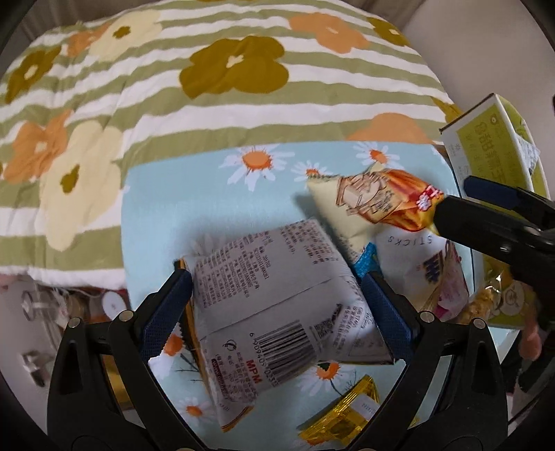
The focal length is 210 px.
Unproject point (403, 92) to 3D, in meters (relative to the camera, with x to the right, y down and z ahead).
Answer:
(0.391, -0.380, 0.508)

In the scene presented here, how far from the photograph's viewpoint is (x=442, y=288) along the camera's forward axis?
5.50 inches

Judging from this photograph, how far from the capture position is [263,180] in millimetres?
175

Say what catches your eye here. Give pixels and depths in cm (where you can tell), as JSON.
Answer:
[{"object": "daisy tablecloth", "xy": [208, 194], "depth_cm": 16.3}, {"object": "flower-striped quilt", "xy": [208, 87], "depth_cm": 38.1}, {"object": "silver snack bag", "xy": [278, 295], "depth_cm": 9.2}, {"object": "white-rimmed container", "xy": [534, 180]}, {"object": "gold packet", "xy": [340, 420]}]

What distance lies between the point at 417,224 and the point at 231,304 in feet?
0.388

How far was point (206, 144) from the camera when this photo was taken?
1.104 feet

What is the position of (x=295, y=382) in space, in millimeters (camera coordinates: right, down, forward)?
(15, 145, 140)

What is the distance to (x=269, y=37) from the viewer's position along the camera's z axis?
1.493 feet

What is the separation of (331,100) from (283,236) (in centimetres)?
44.6

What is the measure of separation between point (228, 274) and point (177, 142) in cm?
30.3

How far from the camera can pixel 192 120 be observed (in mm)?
346

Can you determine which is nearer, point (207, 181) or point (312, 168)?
point (207, 181)

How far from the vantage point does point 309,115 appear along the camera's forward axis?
16.41 inches

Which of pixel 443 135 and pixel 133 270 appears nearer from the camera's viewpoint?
pixel 133 270

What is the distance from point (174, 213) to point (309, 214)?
109 millimetres

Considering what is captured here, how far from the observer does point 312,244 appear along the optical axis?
10.8 centimetres

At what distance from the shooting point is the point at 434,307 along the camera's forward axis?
10.6 centimetres

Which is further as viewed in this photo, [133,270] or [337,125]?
[337,125]
